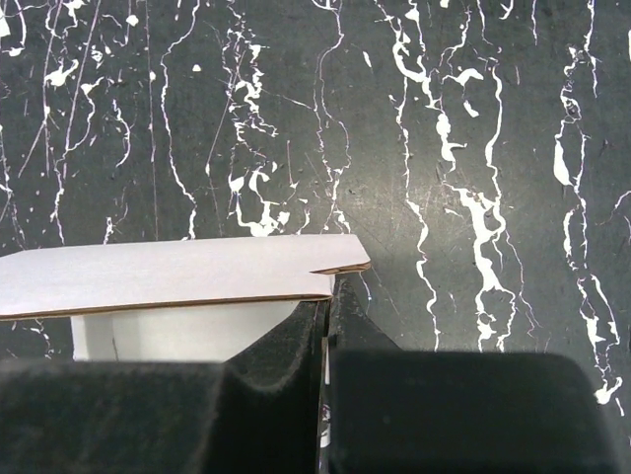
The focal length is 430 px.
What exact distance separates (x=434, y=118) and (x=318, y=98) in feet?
0.230

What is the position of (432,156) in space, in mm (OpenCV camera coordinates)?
(70, -48, 251)

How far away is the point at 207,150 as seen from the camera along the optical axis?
0.260 meters

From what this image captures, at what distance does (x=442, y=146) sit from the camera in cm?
25.1

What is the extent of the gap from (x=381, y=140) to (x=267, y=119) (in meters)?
0.069

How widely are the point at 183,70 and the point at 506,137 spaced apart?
198 millimetres

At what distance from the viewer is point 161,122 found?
0.862ft

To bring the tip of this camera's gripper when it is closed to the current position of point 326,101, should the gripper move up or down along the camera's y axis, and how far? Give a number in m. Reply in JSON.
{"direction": "up", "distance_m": 0.100}

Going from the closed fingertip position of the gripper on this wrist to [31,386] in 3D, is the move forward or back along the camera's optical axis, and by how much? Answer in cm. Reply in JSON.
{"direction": "back", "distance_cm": 11.5}

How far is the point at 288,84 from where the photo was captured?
25.9 centimetres

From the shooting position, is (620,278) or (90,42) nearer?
(620,278)

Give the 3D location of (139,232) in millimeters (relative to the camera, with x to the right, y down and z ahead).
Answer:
(-103, -3, 261)

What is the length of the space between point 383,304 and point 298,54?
157 mm

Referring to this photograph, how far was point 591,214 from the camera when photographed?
243 millimetres

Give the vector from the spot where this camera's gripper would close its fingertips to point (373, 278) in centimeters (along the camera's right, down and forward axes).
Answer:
(2.9, 0.6, 10.2)

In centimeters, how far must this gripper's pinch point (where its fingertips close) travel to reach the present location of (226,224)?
12.6

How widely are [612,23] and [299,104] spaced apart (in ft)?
0.654

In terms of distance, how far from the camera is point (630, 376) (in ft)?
0.780

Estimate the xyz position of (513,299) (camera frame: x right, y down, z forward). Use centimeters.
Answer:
(11.8, 3.7, 24.5)

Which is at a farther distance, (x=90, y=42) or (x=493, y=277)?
(x=90, y=42)

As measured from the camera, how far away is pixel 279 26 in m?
0.261

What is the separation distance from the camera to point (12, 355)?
263 mm

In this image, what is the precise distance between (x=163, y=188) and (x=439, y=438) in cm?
25.5

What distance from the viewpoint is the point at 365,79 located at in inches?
10.07
